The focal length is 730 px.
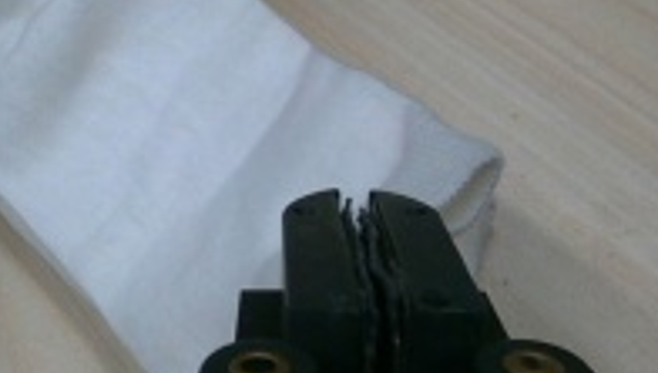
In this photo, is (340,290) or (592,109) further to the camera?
(592,109)

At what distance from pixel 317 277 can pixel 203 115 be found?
0.335ft

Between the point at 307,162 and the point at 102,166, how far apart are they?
54 millimetres

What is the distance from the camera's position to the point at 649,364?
0.554 feet

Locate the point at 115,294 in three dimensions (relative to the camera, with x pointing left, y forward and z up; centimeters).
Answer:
(5.1, 17.2, -2.6)

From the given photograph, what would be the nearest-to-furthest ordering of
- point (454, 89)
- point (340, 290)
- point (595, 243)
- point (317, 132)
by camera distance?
point (340, 290) → point (317, 132) → point (595, 243) → point (454, 89)

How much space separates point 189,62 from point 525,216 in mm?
93

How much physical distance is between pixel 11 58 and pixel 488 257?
0.424 ft

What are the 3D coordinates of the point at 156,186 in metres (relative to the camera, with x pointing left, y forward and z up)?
(0.042, 0.175, 0.000)

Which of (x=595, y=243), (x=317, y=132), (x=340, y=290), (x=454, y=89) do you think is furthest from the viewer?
(x=454, y=89)

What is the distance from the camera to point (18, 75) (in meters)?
0.179

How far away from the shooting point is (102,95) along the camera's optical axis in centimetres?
17.8

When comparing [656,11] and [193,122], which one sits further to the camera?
[656,11]

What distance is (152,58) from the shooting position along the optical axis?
6.98 inches

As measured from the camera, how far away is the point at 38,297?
19.8 cm

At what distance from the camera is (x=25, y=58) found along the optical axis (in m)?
0.179

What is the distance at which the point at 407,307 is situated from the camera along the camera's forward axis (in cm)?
7.7

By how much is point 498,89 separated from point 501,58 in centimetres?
1.0

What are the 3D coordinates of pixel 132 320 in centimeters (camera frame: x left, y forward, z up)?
(4.6, 16.7, -3.1)

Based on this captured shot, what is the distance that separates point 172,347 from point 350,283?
0.090 metres

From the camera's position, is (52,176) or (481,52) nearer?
(52,176)

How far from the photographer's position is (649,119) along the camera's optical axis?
0.197 metres

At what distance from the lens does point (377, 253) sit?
9.3cm
